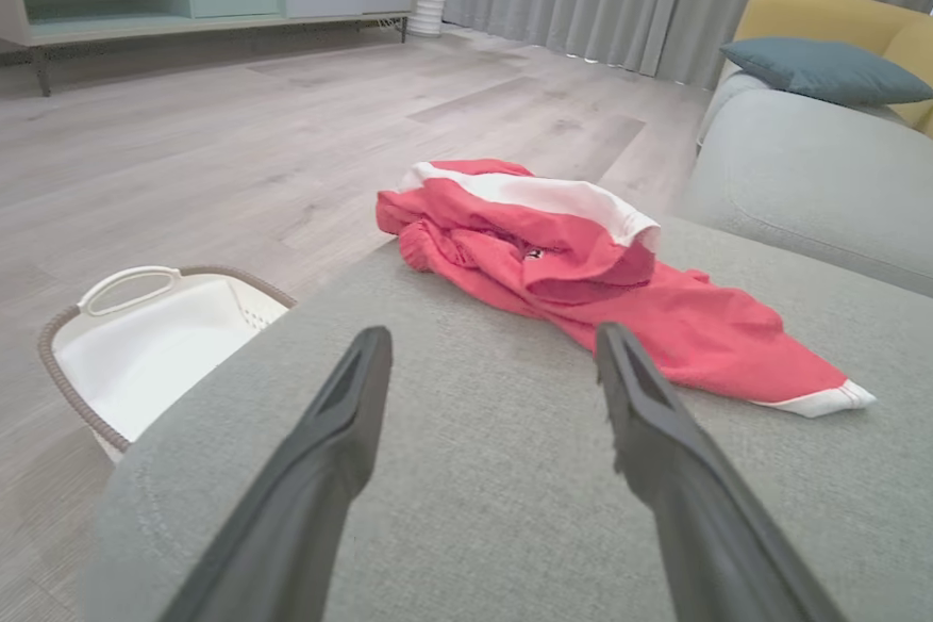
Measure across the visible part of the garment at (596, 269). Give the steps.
Actual size: about 33.7 cm
Endpoints: (402, 181), (870, 394)
Size in pixels = sqrt((870 - 402)^2 + (394 - 181)^2) = 514 px
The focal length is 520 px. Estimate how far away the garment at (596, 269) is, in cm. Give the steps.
Depth = focal length * actual size / size in pixels = 520 * 33.7 / 514 = 34.1 cm
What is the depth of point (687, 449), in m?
0.07
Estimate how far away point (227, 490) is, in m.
0.22
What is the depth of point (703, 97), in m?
3.18
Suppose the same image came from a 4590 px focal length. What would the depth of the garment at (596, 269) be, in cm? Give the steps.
Depth = focal length * actual size / size in pixels = 4590 * 33.7 / 514 = 300.9 cm
